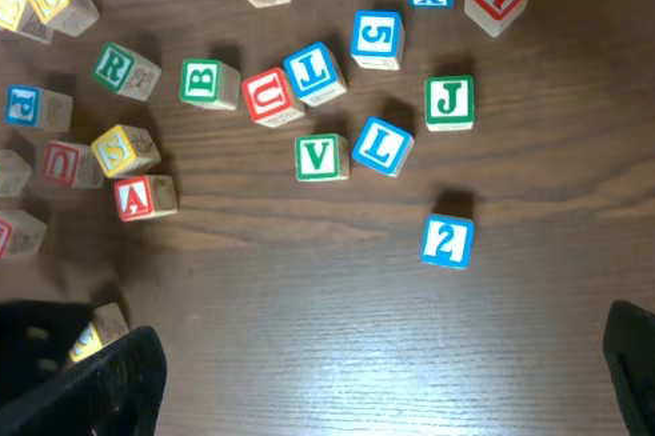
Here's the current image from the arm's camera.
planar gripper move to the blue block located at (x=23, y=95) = left: 27.2 cm and up: 0.2 cm
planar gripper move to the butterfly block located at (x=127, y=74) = left: 18.2 cm and up: 2.0 cm
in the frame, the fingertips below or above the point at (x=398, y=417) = above
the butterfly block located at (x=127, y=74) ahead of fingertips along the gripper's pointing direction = 25.3 cm
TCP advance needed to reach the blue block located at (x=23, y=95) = 26.2 cm
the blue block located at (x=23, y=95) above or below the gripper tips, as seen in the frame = above
